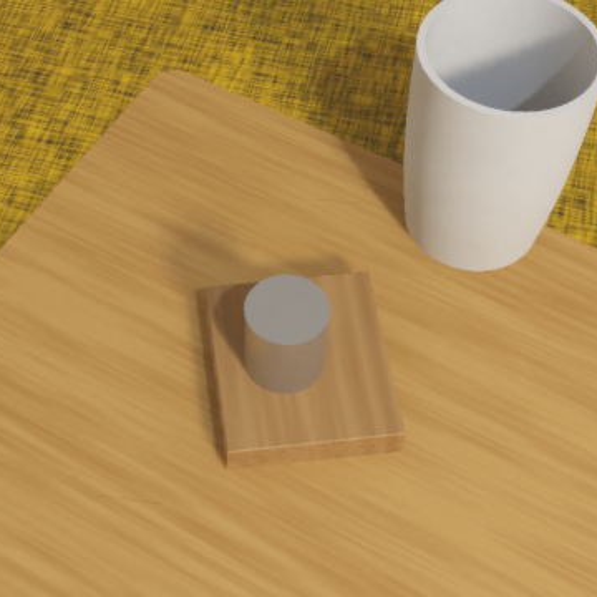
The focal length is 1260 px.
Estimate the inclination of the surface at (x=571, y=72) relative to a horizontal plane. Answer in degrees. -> 89
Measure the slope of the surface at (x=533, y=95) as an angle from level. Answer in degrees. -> 87
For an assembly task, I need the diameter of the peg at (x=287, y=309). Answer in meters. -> 0.030
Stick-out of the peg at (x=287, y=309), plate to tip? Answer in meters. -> 0.032
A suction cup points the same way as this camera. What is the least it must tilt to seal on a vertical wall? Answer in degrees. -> 54
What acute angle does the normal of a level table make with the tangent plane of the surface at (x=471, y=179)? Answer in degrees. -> 2
